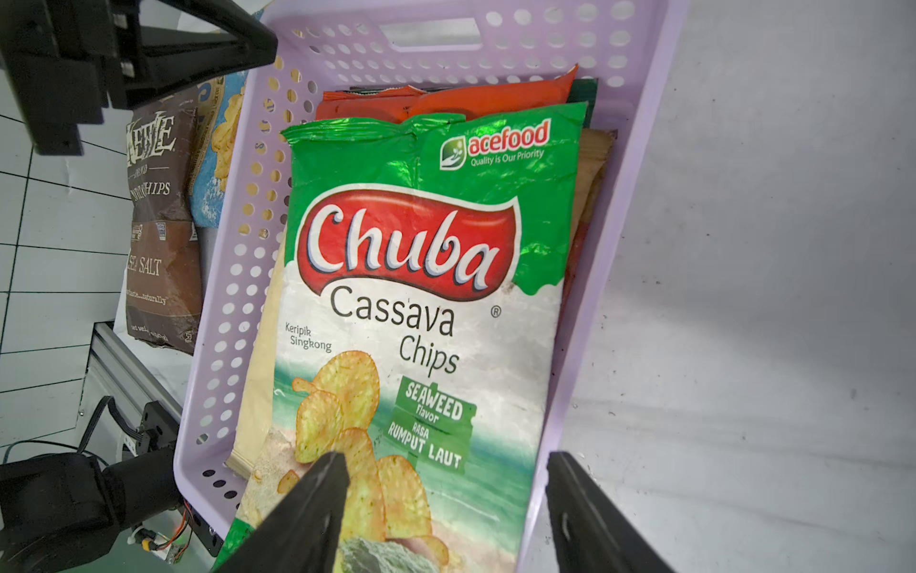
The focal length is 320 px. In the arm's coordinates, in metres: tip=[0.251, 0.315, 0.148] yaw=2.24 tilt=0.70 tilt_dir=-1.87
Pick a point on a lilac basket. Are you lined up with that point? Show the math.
Lilac basket: pixel (335, 52)
Where the gripper would land if lowered vertically: (505, 413)
Gap right in the picture ≈ -0.128 m
Gap up in the picture ≈ 0.224 m
Picture right, in the arm's axes = (cos(yaw), sin(yaw)) = (cos(2.24), sin(2.24)) = (-0.620, 0.784)
Picture up, in the arm's axes = (-sin(yaw), cos(yaw)) = (-0.784, -0.620)
Move = gap right * picture right + gap up * picture up = -0.128 * (-0.620, 0.784) + 0.224 * (-0.784, -0.620) = (-0.096, -0.239) m
Target = tip + move = (0.251, 0.315) + (-0.096, -0.239) = (0.155, 0.076) m
Distance to move = sqrt((-0.096)^2 + (-0.239)^2) = 0.258 m
Lined up (within 0.02 m)? 0.258 >= 0.02, so no
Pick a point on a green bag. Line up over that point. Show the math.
Green bag: pixel (431, 206)
Where the gripper would land if lowered vertically: (505, 413)
Gap right in the picture ≈ -0.038 m
Gap up in the picture ≈ 0.098 m
Picture right, in the arm's axes = (cos(yaw), sin(yaw)) = (cos(2.24), sin(2.24)) = (-0.620, 0.784)
Picture up, in the arm's axes = (-sin(yaw), cos(yaw)) = (-0.784, -0.620)
Move = gap right * picture right + gap up * picture up = -0.038 * (-0.620, 0.784) + 0.098 * (-0.784, -0.620) = (-0.053, -0.091) m
Target = tip + move = (0.251, 0.315) + (-0.053, -0.091) = (0.198, 0.224) m
Distance to move = sqrt((-0.053)^2 + (-0.091)^2) = 0.105 m
Already lined up (within 0.02 m)? 0.105 >= 0.02, so no
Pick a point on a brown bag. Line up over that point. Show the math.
Brown bag: pixel (163, 261)
Where the gripper would land if lowered vertically: (505, 413)
Gap right in the picture ≈ -0.394 m
Gap up in the picture ≈ 0.098 m
Picture right, in the arm's axes = (cos(yaw), sin(yaw)) = (cos(2.24), sin(2.24)) = (-0.620, 0.784)
Picture up, in the arm's axes = (-sin(yaw), cos(yaw)) = (-0.784, -0.620)
Move = gap right * picture right + gap up * picture up = -0.394 * (-0.620, 0.784) + 0.098 * (-0.784, -0.620) = (0.167, -0.370) m
Target = tip + move = (0.251, 0.315) + (0.167, -0.370) = (0.418, -0.055) m
Distance to move = sqrt(0.167^2 + (-0.370)^2) = 0.406 m
Already lined up (within 0.02 m)? 0.406 >= 0.02, so no
